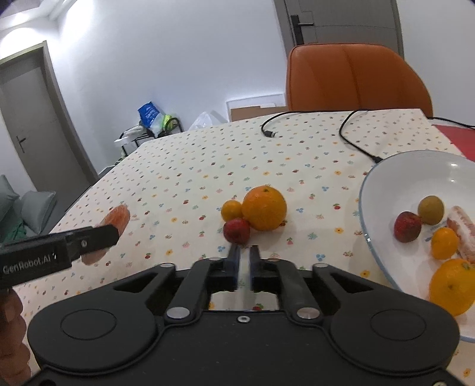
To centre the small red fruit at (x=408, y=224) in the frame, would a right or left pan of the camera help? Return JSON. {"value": "right"}
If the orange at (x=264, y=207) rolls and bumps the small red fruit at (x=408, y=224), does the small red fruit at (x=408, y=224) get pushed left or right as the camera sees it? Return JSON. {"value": "right"}
